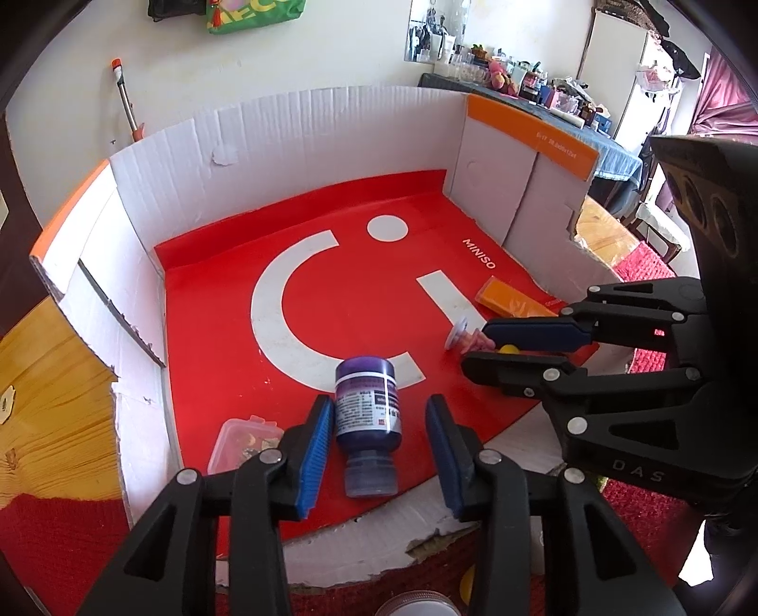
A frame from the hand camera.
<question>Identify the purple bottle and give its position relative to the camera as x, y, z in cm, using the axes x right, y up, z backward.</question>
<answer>[-0.5, -3.3, -10.5]</answer>
